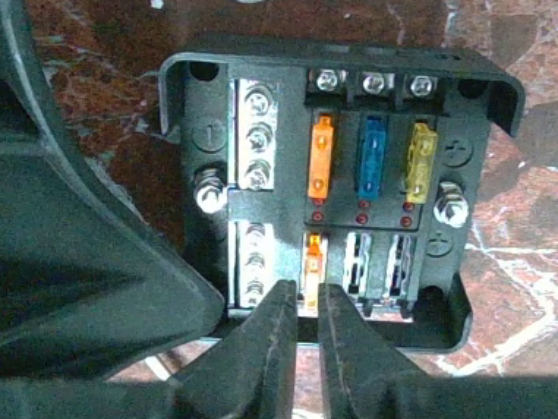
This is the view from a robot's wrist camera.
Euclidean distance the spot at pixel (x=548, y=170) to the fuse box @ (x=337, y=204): 2.9 inches
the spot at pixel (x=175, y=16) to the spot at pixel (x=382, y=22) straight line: 2.3 inches
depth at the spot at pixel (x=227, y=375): 3.3 inches
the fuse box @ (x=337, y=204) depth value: 6.2 inches
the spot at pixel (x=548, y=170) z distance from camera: 7.0 inches
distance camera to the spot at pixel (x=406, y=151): 5.9 inches
